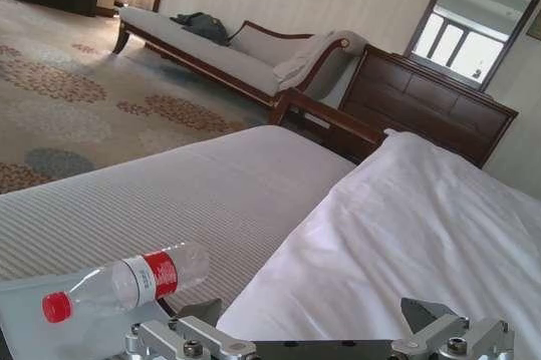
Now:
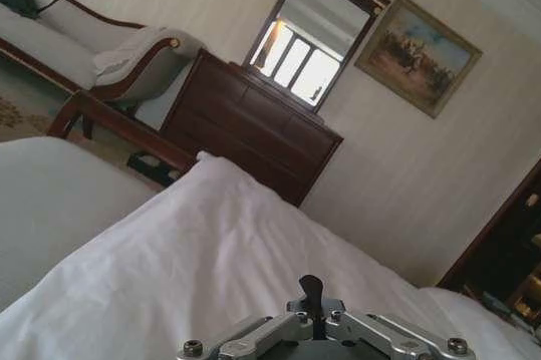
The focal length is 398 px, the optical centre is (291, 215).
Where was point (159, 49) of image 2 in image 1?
[331, 51]
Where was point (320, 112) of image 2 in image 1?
[488, 89]
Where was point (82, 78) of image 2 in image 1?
[268, 87]
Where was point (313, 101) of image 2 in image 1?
[478, 80]
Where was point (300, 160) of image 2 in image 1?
[469, 140]
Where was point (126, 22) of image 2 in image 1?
[298, 34]
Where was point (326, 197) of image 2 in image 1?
[498, 178]
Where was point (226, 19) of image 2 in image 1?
[386, 14]
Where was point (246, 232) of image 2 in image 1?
[452, 181]
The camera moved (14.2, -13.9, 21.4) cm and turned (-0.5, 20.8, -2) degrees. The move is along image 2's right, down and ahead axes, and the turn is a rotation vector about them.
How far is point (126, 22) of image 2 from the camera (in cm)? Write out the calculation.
Same point in image 1: (298, 34)
Lens distortion: small
Corrected for the turn = (298, 34) rotated by (0.5, -20.8, 2) degrees = (155, 17)
Disparity in x = 155 - 126 = 29 px
Pixels from centre = 155 - 291 = -136 px
Depth = (focal length * move right - pixels from centre * move ahead) / disparity = (398 * 14.2 - (-136) * 21.4) / 29 = (5651.6 - (-2910.4)) / 29 = 8562 / 29 = 295.2 cm
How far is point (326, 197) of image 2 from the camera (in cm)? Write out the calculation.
Same point in image 1: (498, 178)
Lens distortion: small
Corrected for the turn = (498, 178) rotated by (0.5, -20.8, 2) degrees = (339, 183)
Disparity in y = 183 - 197 = -14 px
Pixels from centre = 183 - 215 = -32 px
Depth = (focal length * move down - pixels from centre * move ahead) / disparity = (398 * (-13.9) - (-32) * 21.4) / (-14) = (-5532.2 - (-684.8)) / (-14) = -4847.4 / (-14) = 346.2 cm
